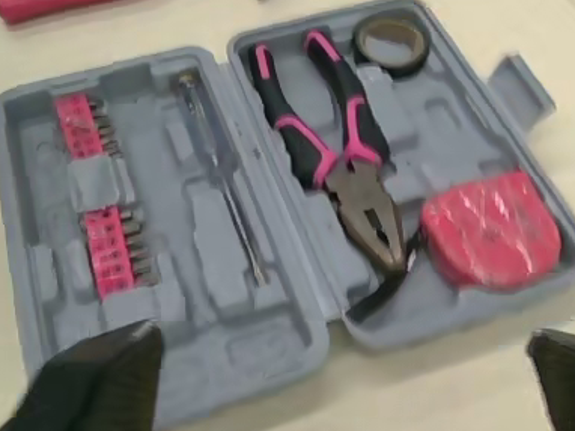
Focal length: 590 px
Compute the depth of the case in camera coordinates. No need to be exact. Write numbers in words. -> twenty-five centimetres
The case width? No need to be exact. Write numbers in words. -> twenty-five centimetres
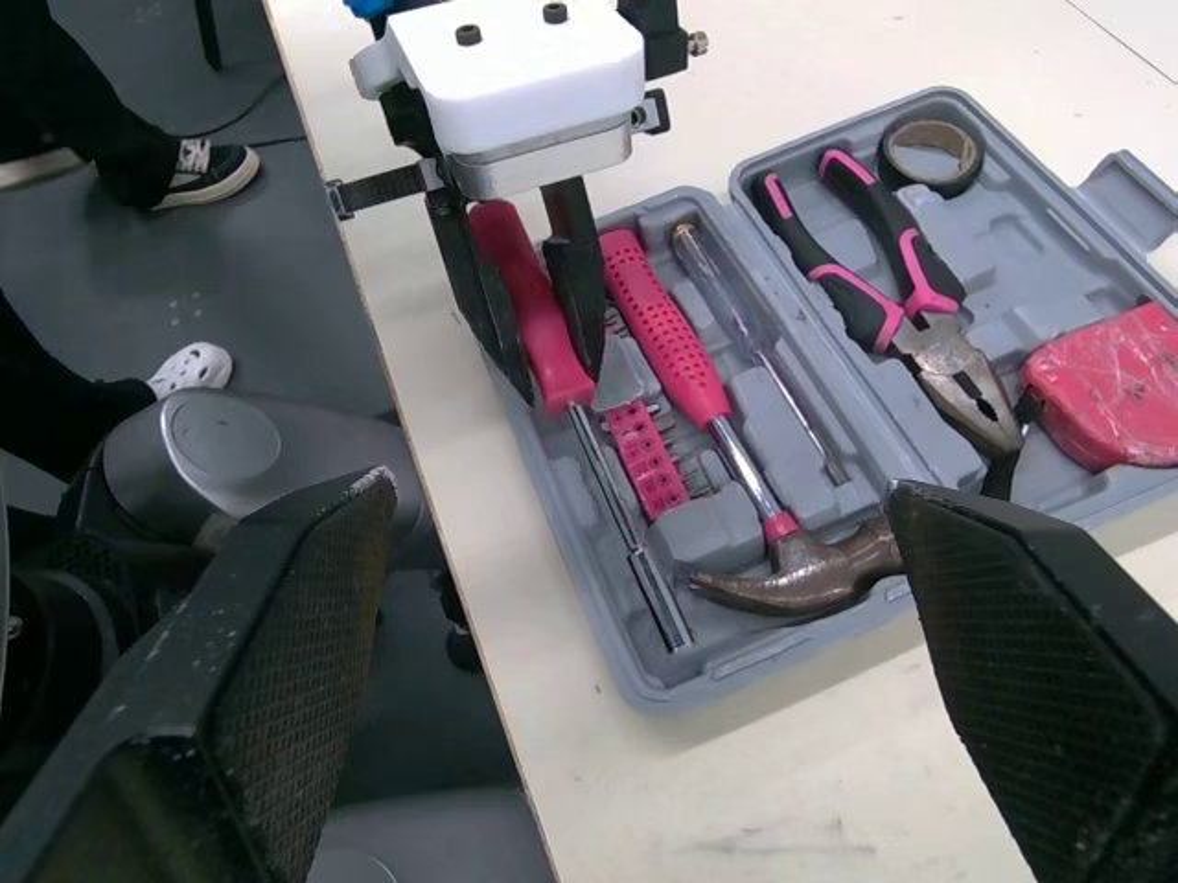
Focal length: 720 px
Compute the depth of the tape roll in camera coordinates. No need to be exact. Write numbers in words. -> thirty-two centimetres
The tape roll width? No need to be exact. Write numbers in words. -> four centimetres
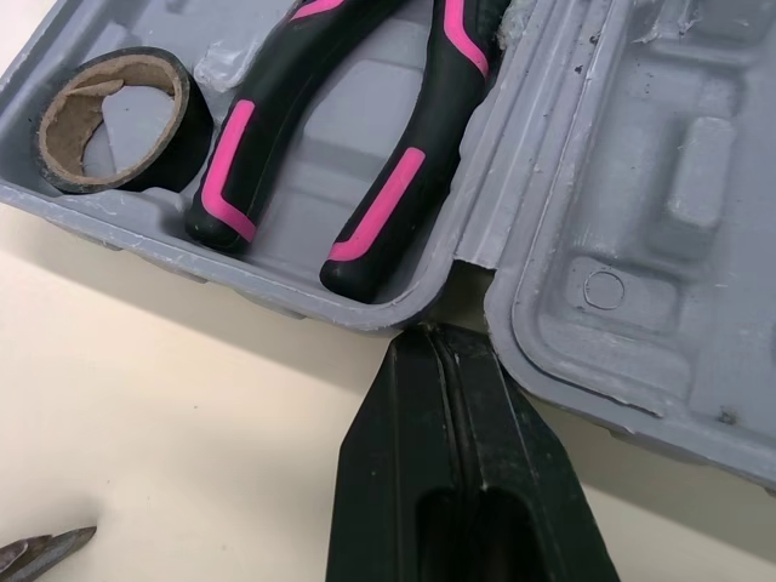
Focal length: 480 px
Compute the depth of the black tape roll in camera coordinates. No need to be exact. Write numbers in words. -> twelve centimetres
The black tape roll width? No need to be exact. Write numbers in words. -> four centimetres
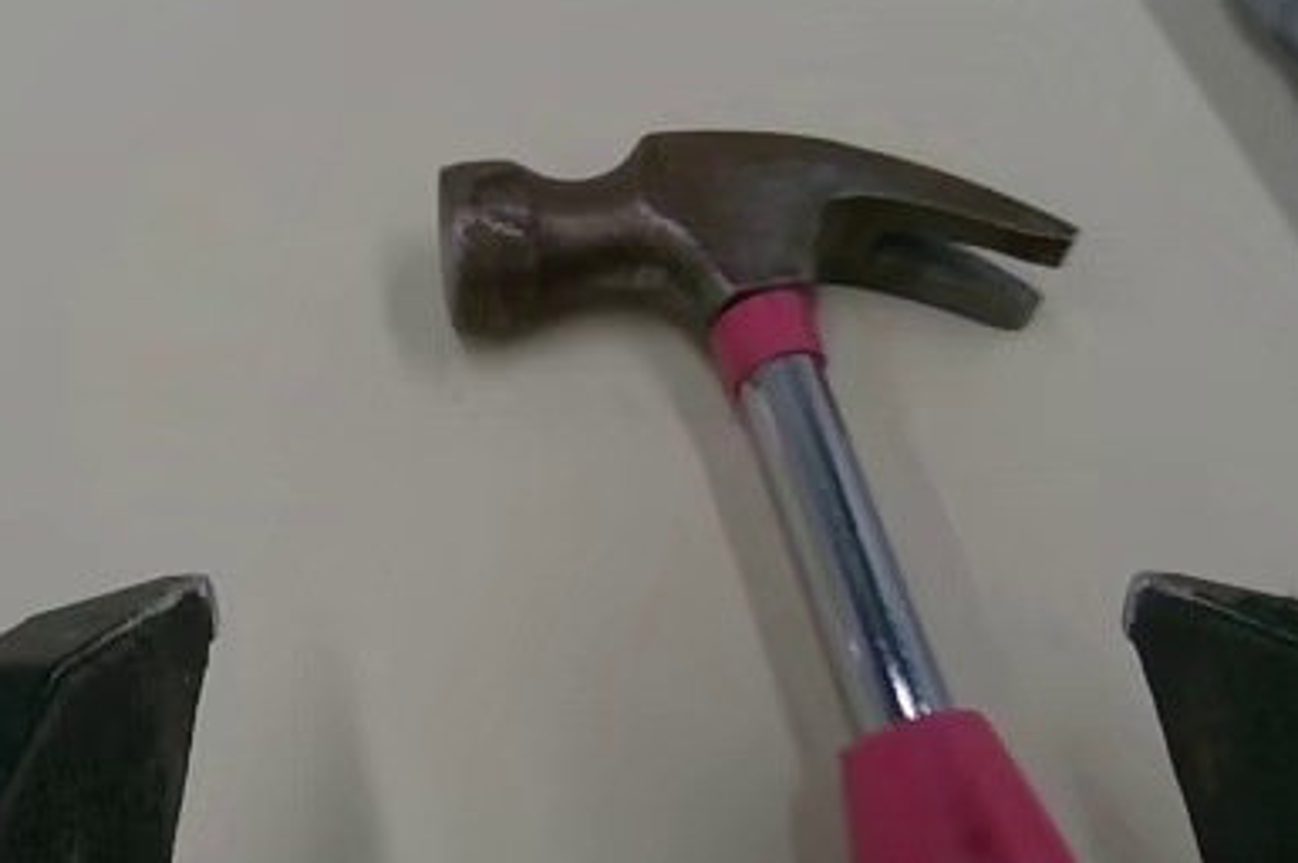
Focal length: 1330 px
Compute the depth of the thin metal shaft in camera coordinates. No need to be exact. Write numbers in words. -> thirteen centimetres
